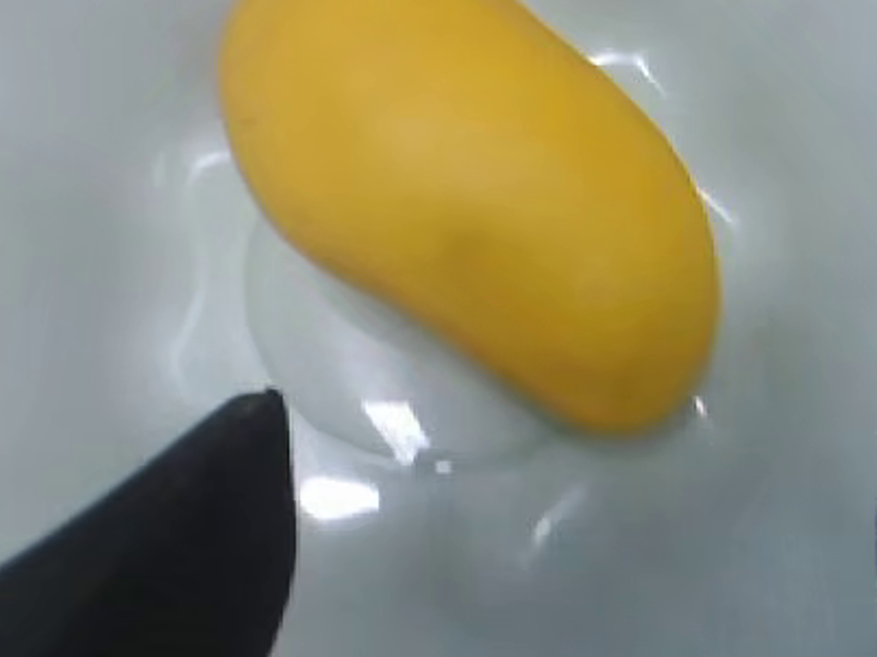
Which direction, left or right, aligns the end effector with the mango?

left

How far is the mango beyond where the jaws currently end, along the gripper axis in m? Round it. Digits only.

0.07

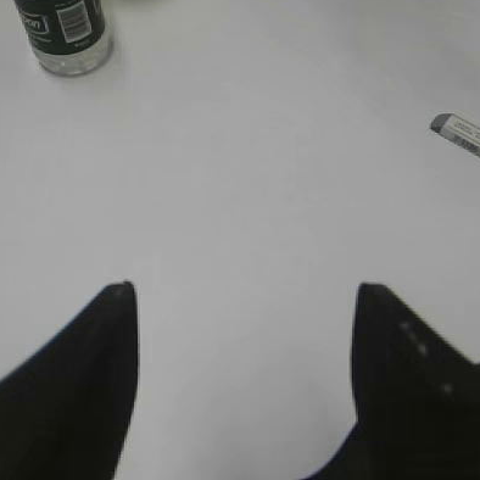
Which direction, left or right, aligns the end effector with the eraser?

right

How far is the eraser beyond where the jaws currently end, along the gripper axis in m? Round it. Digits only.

0.30

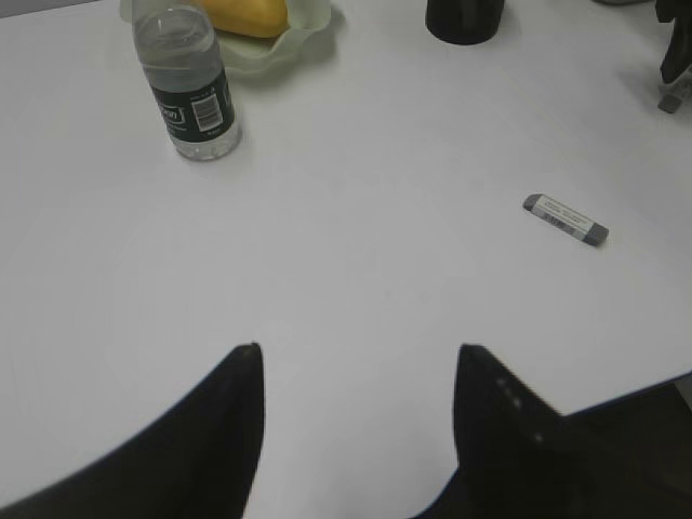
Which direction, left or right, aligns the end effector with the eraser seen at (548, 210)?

right

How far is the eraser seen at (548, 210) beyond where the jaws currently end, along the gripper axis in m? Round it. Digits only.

0.30

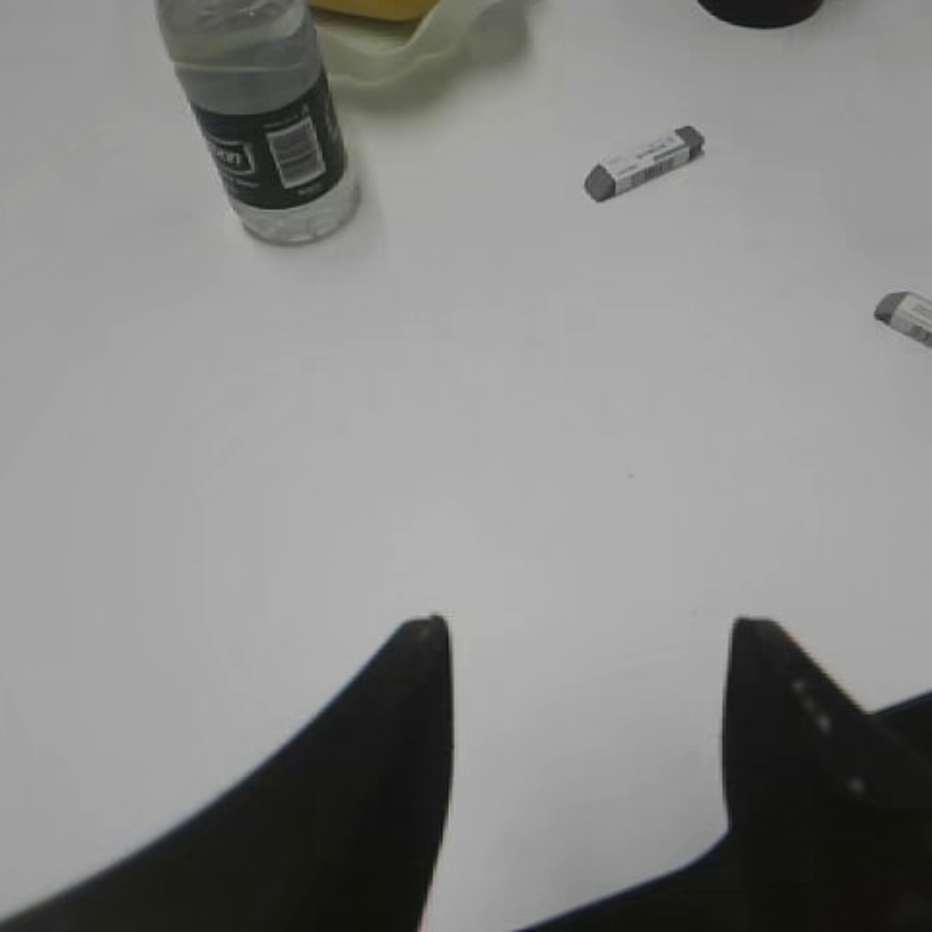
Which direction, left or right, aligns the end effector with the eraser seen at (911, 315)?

right

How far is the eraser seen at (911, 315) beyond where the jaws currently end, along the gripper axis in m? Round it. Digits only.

0.31

